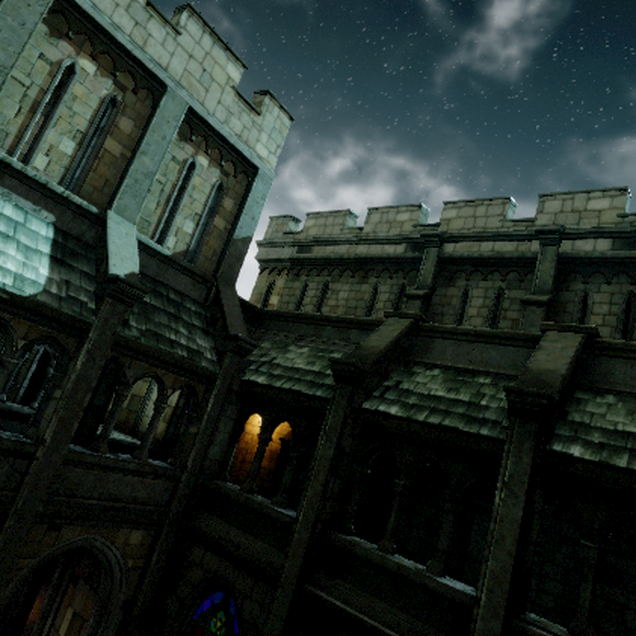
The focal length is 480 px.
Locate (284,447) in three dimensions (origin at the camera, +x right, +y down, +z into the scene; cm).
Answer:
(-101, 408, 1524)

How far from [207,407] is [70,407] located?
3068 millimetres

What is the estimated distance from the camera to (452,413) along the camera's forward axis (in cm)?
875

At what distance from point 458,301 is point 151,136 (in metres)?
9.34

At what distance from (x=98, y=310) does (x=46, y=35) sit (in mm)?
5505

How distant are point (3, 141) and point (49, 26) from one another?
2.52 m

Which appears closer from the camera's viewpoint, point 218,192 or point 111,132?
point 111,132

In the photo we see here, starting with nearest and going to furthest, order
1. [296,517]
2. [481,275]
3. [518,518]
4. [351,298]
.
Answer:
[518,518] → [296,517] → [481,275] → [351,298]

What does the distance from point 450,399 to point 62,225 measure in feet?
27.8

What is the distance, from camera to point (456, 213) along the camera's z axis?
1528 cm

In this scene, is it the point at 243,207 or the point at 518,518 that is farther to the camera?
the point at 243,207

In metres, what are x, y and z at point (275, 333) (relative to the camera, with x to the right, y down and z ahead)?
(-1.15, 0.42, 13.53)

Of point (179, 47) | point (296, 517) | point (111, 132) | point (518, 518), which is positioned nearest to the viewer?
point (518, 518)

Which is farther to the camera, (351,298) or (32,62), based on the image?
(351,298)

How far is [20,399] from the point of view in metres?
17.0

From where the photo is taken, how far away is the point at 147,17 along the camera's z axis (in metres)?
10.8

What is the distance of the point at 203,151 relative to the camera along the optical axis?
1247cm

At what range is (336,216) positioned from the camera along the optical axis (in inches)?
729

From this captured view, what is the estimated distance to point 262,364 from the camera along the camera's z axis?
1209 cm

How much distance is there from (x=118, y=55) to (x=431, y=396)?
980 cm

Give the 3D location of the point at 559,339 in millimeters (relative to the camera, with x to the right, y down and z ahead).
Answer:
(4425, 387, 8700)

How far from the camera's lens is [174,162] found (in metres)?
11.9

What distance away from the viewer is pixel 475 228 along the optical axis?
48.1ft
